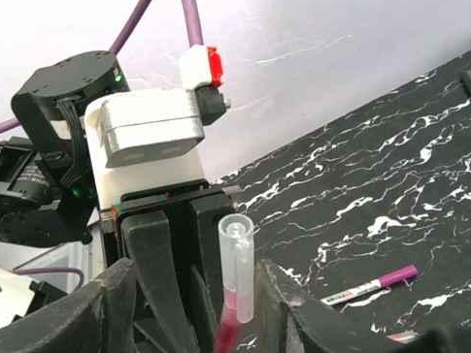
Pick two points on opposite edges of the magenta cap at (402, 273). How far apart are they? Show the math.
Real span ≈ 4.2 cm
Edge pixels: (379, 282), (416, 269)
Span in pixels = √((416 − 379)² + (282 − 269)²) = 39 px
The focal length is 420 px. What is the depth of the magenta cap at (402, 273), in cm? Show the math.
Depth = focal length × real span ÷ span in pixels = 420 × 4.2 ÷ 39 = 45.2 cm
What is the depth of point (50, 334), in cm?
8.0
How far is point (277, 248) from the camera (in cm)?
58.1
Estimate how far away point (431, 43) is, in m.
0.728
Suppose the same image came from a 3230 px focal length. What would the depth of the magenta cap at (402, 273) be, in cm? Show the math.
Depth = focal length × real span ÷ span in pixels = 3230 × 4.2 ÷ 39 = 347.8 cm
